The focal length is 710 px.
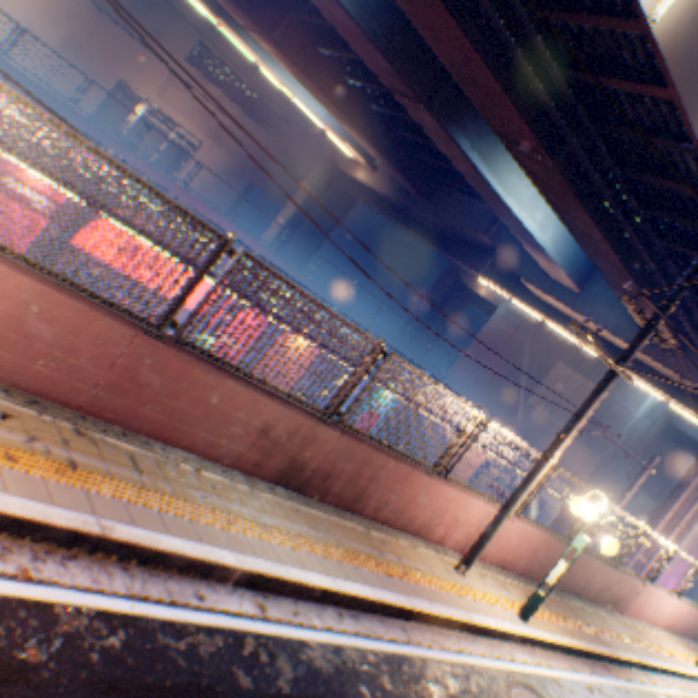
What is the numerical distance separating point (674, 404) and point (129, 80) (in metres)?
39.3

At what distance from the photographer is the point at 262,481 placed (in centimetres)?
906

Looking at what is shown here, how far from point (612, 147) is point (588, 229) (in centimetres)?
264

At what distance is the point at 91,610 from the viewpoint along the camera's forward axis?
17.5ft

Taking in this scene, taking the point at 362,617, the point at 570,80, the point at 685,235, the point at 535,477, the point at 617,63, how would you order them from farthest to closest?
the point at 685,235 > the point at 570,80 > the point at 617,63 > the point at 535,477 > the point at 362,617

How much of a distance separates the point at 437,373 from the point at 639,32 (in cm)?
3251

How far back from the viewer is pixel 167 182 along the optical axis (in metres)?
31.0

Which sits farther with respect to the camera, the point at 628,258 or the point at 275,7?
the point at 275,7

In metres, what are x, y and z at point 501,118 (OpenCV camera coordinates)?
(3.77, -5.52, 16.74)

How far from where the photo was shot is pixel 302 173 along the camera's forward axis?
186 ft

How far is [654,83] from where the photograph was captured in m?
13.5

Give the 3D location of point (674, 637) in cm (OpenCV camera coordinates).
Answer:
(991, 877, 1982)

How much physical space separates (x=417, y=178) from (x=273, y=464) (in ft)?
93.8

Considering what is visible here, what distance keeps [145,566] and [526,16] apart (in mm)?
12819

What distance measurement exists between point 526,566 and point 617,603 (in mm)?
5112

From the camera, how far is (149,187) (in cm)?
680

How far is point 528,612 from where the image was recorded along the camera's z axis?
36.1 ft

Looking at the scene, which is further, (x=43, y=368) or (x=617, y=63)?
(x=617, y=63)

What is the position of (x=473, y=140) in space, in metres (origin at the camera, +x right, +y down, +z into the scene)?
(4.06, -6.54, 22.13)

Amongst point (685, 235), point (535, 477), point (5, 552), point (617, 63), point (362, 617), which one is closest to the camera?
point (5, 552)

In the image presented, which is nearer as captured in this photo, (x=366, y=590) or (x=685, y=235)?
(x=366, y=590)

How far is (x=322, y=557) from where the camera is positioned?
8.18m

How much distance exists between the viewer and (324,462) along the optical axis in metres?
9.48
